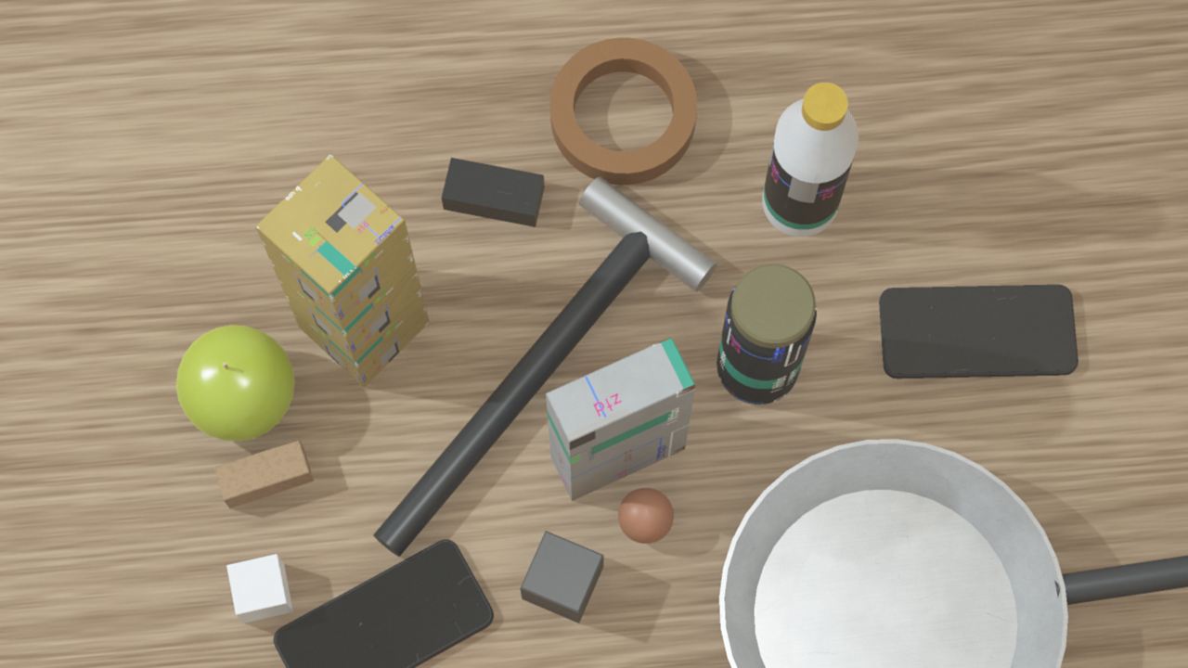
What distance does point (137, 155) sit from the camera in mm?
1624

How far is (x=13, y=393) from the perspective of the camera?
156.7 cm

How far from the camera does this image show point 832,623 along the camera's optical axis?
1.513 metres

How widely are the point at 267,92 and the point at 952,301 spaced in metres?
0.543

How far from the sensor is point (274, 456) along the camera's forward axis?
5.003 feet

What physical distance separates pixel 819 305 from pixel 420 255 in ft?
0.983

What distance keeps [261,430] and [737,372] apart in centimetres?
33.9

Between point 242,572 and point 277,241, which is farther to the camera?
point 242,572

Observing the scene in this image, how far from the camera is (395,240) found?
1.391 metres

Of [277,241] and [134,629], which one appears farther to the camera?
[134,629]

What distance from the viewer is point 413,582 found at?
1517 millimetres

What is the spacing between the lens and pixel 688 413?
4.776 feet

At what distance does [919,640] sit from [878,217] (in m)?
0.320

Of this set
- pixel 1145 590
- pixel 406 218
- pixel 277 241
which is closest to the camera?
pixel 277 241

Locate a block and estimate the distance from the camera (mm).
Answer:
[260, 588], 1488 mm

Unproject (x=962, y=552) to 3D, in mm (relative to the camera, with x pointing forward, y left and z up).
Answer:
(1528, -263, -156)

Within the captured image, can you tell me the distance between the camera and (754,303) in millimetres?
1429

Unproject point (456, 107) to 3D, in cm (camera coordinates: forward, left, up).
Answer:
(163.6, 10.5, 17.3)
